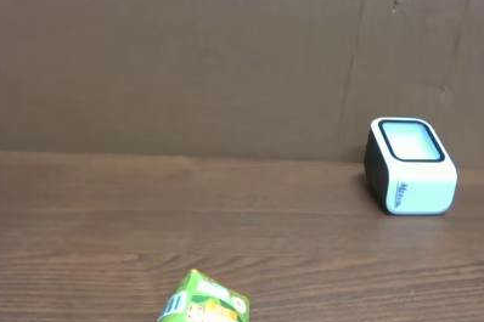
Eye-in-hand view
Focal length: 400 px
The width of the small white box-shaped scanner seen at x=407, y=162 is 112 mm.
